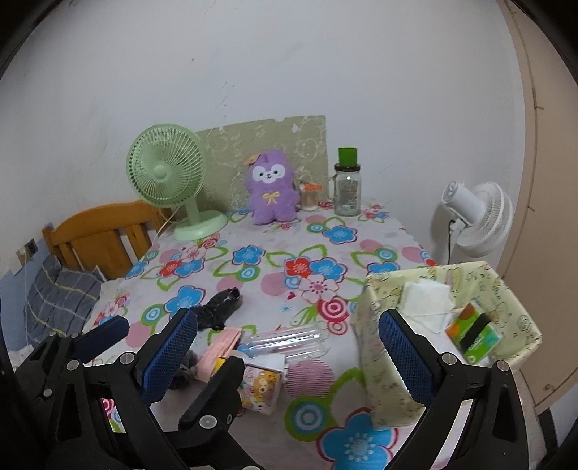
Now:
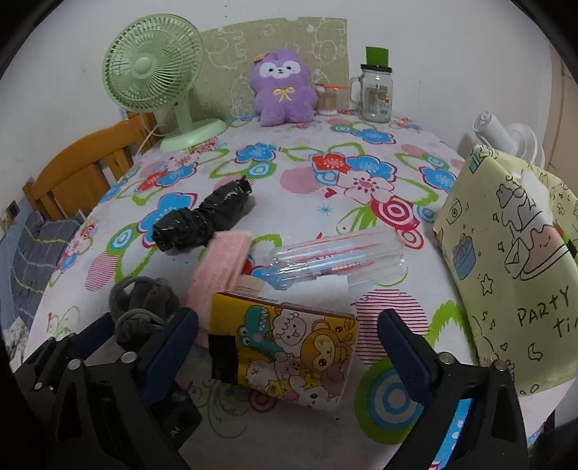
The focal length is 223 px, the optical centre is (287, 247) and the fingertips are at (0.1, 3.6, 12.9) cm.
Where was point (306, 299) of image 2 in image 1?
[261, 363]
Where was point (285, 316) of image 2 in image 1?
[248, 369]
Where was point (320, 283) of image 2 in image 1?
[270, 357]
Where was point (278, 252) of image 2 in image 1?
[253, 337]
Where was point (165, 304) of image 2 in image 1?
[189, 360]
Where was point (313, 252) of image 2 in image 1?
[271, 338]
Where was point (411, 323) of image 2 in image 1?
[323, 379]
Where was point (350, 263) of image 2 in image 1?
[290, 345]
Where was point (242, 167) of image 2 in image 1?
[236, 269]
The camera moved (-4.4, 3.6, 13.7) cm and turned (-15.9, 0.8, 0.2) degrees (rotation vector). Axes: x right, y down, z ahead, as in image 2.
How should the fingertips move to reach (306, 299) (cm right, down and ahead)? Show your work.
Match in image 1: (261, 363)
Lens distortion: too large to triangulate
Depth by eye: about 13.0 cm
Right of the camera = (x - centre x) * depth / focal length = (306 - 287) * 13.0 / 223 = 1.1 cm
Down from the camera = (y - centre y) * depth / focal length = (299 - 247) * 13.0 / 223 = 3.0 cm
From the fingertips = (right, down, depth) - fingertips = (1.1, 3.0, 13.0) - (0.1, 3.6, 12.9) = (1.0, -0.6, 0.1) cm
Between the fingers? yes
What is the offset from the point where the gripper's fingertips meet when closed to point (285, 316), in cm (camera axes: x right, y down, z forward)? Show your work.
Match in image 1: (248, 369)
Lens distortion: too large to triangulate
Depth by eye: about 10.0 cm
Right of the camera = (x - centre x) * depth / focal length = (285 - 287) * 10.0 / 223 = -0.1 cm
Down from the camera = (y - centre y) * depth / focal length = (316 - 247) * 10.0 / 223 = 3.1 cm
From the fingertips = (right, down, depth) - fingertips = (-0.1, 3.1, 10.0) - (0.1, 3.6, 12.9) = (-0.2, -0.5, -2.9) cm
Between the fingers? maybe
